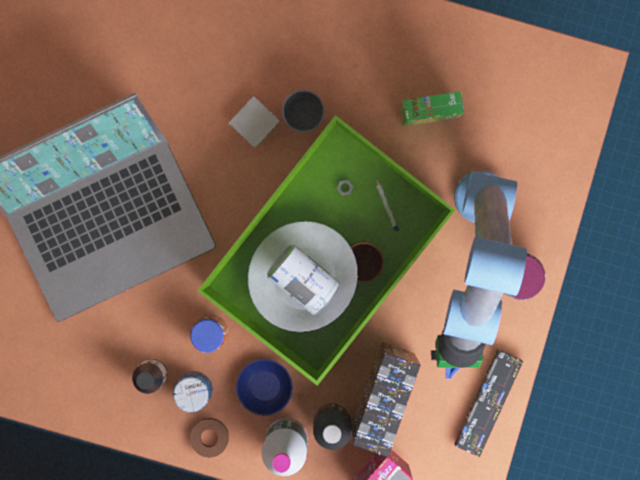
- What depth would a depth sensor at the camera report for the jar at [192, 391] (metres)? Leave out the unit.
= 3.04
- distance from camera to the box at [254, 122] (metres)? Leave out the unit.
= 3.09
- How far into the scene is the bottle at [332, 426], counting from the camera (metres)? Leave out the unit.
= 2.97
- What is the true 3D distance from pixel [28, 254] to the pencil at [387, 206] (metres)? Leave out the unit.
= 0.65
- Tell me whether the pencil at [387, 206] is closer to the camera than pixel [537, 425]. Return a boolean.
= True
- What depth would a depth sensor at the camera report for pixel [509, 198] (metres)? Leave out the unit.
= 2.89
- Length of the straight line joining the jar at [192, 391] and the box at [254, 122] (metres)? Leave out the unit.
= 0.49
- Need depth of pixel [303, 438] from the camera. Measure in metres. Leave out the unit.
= 3.00
